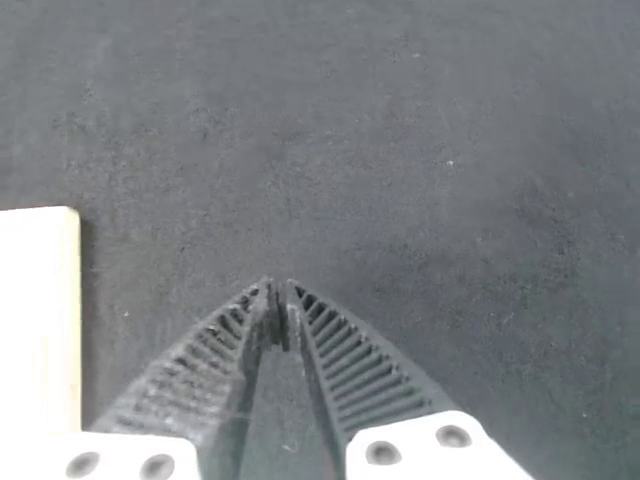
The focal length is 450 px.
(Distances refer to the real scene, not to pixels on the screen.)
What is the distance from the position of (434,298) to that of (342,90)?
0.290 ft

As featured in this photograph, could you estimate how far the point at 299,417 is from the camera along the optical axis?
0.507 ft

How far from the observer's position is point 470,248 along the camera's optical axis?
16.8 centimetres

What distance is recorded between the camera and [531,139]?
17.8 centimetres

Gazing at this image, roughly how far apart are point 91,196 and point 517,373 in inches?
6.56

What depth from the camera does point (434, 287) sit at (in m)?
0.165

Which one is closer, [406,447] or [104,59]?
[406,447]

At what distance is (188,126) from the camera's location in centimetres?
17.7

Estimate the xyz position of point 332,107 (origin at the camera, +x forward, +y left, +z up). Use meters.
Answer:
(0.180, -0.007, 0.050)

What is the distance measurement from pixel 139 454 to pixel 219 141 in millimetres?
125

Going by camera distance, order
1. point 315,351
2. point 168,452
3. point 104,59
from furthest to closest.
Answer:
point 104,59, point 315,351, point 168,452

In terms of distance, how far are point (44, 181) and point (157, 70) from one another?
0.199ft

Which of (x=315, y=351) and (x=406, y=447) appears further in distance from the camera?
(x=315, y=351)

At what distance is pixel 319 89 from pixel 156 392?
0.435 feet

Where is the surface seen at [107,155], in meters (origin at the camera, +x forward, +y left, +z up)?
(0.174, 0.079, 0.029)

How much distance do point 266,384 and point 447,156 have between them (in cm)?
10.8

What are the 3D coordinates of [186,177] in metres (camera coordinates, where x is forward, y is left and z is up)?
(0.172, 0.048, 0.021)

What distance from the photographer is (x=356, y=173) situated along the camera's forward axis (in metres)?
0.174

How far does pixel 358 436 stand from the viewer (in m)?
0.077

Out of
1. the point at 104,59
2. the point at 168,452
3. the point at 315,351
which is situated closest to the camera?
the point at 168,452

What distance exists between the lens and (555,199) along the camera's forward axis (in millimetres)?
173

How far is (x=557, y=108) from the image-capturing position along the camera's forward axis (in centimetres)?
18.1

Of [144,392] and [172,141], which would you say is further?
[172,141]
